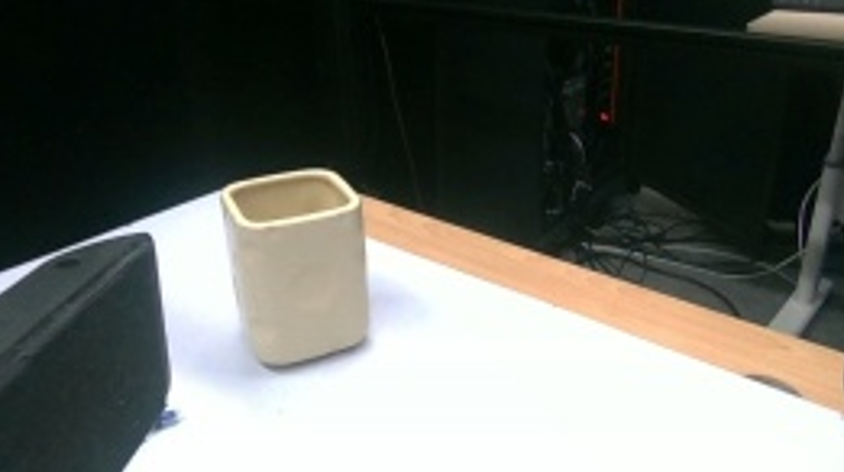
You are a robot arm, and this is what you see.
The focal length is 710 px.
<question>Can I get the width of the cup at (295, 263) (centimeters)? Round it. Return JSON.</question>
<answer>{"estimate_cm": 8}</answer>
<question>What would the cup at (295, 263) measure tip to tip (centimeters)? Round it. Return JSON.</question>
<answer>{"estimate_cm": 13}</answer>
